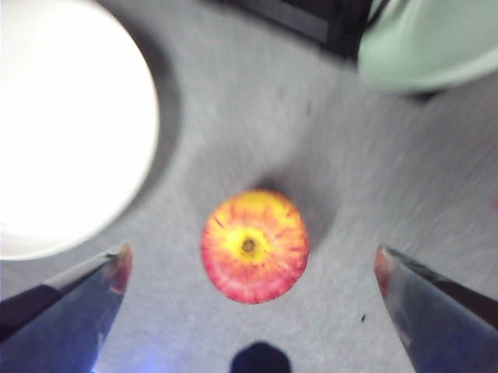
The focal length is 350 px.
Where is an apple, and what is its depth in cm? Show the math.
Pixel: (254, 249)
Edges: (232, 197), (277, 297)
Apparent size = √((277 - 232)² + (297 - 197)²) = 110 px
Real size ≈ 6.6 cm
Depth = focal length · real size / apparent size = 350 · 6.6 / 110 = 21.0 cm
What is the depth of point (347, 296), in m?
0.268
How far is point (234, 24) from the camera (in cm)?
28.6
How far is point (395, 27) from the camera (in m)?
0.243
